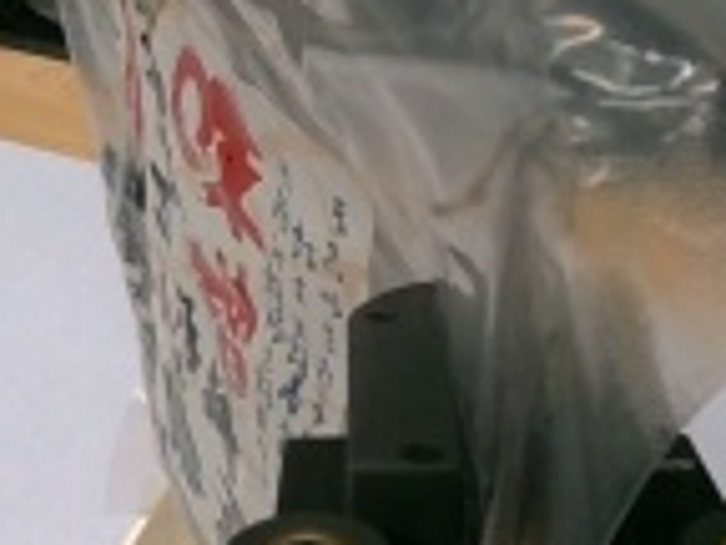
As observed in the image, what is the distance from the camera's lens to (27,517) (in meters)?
0.378

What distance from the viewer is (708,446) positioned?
0.384 metres

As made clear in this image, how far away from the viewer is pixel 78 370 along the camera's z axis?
417 millimetres

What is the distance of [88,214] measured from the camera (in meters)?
0.470

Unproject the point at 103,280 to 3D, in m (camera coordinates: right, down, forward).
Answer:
(-0.105, 0.003, 0.446)

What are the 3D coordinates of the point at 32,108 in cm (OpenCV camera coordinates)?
(-15.9, -7.9, 53.1)

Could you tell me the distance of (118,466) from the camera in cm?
38.9

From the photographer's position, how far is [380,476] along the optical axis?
0.257 feet

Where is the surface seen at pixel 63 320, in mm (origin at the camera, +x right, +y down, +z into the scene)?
(-118, 19, 433)

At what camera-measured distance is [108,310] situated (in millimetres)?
436

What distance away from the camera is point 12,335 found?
1.413 feet

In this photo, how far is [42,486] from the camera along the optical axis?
0.386 metres
